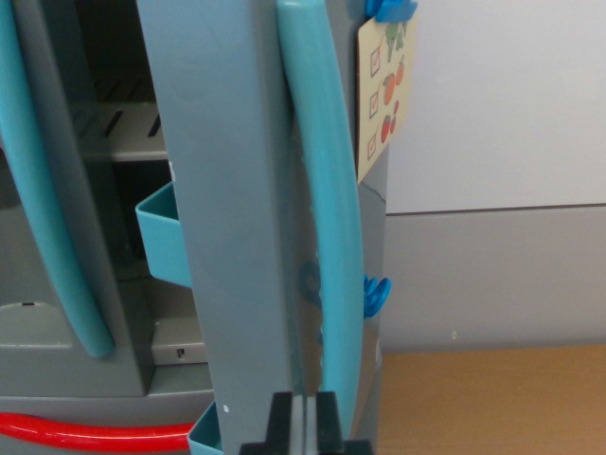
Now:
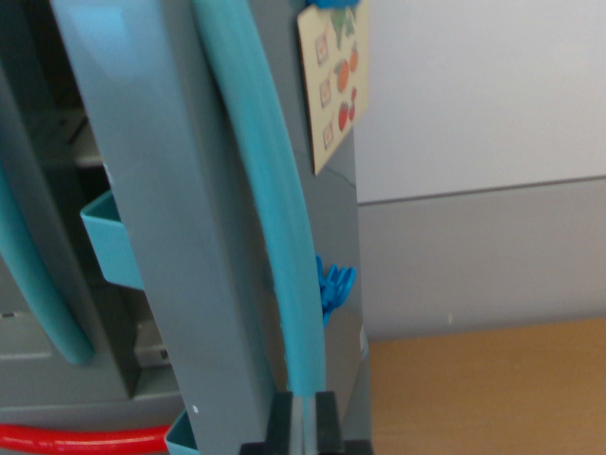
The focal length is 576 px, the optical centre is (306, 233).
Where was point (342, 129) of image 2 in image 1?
[383, 141]
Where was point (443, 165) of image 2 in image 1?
[461, 183]
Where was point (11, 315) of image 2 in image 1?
[31, 304]
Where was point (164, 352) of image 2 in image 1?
[180, 350]
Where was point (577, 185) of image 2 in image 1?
[590, 211]
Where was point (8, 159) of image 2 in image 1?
[50, 149]
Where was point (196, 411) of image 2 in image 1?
[226, 411]
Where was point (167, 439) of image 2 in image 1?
[189, 437]
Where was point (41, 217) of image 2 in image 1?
[77, 208]
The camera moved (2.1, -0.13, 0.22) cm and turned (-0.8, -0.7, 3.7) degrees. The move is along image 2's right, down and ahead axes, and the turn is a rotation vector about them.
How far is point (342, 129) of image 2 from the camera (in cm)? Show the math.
Same point in image 1: (383, 141)
Lens distortion: small
Corrected for the turn = (383, 141) rotated by (0.8, 0.7, -3.7) degrees = (384, 128)
Disparity in x = 384 - 342 = 42 px
Pixels from centre = 384 - 306 = 78 px
Depth = (focal length × move right - pixels from centre × move ahead) / disparity = (576 × 2.1 - 78 × 0.22) / 42 = (1209.6 - 17.16) / 42 = 1192.44 / 42 = 28.4 cm
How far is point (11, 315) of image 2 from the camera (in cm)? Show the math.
Same point in image 1: (31, 304)
Lens distortion: small
Corrected for the turn = (31, 304) rotated by (0.8, 0.7, -3.7) degrees = (45, 313)
Disparity in x = 45 - 11 = 34 px
Pixels from centre = 45 - 306 = -261 px
Depth = (focal length × move right - pixels from centre × move ahead) / disparity = (576 × 2.1 - (-261) × 0.22) / 34 = (1209.6 - (-57.42)) / 34 = 1267.02 / 34 = 37.3 cm
